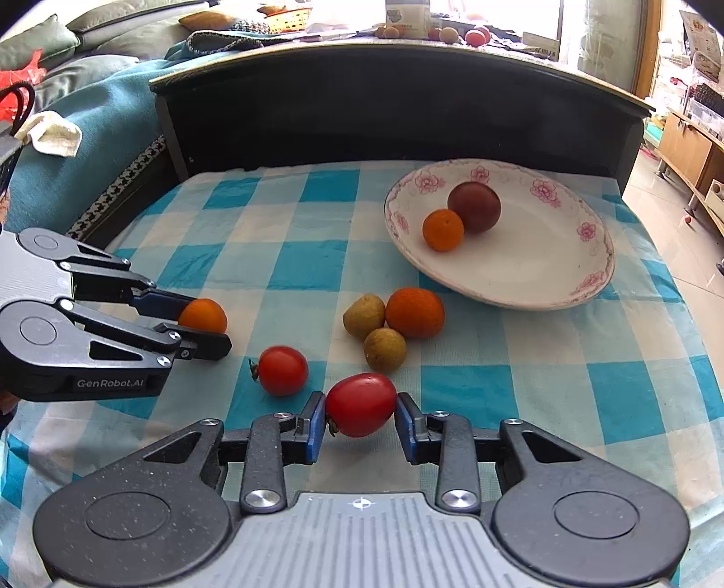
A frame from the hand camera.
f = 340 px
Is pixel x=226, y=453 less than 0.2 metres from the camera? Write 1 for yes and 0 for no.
1
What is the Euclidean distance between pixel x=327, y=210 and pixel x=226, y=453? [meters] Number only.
0.251
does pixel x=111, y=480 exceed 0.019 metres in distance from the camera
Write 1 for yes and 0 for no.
1
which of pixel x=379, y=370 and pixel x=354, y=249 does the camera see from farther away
pixel x=354, y=249
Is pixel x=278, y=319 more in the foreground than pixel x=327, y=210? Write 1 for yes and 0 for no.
1
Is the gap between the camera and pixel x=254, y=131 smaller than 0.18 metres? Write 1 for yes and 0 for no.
0
